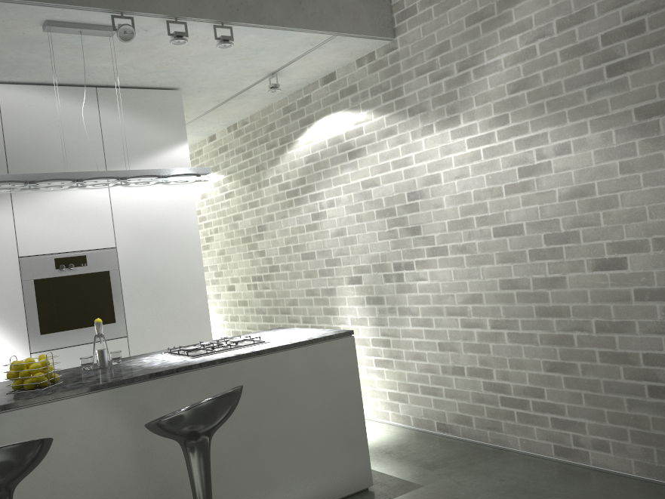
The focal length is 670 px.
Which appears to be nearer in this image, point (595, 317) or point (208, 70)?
point (595, 317)

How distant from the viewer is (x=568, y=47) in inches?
150

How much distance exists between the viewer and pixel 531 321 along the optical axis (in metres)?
4.24

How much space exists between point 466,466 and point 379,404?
1.45 meters

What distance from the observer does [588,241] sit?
3840 millimetres

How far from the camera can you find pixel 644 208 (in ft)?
11.6

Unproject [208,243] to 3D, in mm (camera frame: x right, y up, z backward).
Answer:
(-1504, 73, -8143)

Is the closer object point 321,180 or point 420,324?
point 420,324

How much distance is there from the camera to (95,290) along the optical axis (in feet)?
16.8

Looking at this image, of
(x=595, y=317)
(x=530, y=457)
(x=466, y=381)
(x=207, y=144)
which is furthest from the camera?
(x=207, y=144)

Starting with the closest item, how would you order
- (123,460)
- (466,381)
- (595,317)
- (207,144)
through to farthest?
1. (123,460)
2. (595,317)
3. (466,381)
4. (207,144)

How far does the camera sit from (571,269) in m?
3.95

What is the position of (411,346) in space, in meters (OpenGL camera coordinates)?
(0.61, -0.76, -5.23)

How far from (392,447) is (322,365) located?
1301mm

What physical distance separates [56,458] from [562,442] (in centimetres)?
290

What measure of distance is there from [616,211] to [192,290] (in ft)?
11.0

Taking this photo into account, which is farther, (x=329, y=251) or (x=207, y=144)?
(x=207, y=144)

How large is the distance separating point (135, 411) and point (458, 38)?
10.2 feet

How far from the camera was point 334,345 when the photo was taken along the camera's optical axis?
13.2 feet

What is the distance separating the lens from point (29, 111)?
16.2 ft

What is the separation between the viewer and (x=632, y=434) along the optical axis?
3.73 meters

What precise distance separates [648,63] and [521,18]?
89 centimetres

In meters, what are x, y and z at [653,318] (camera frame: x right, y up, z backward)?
(1.71, -0.37, -3.56)
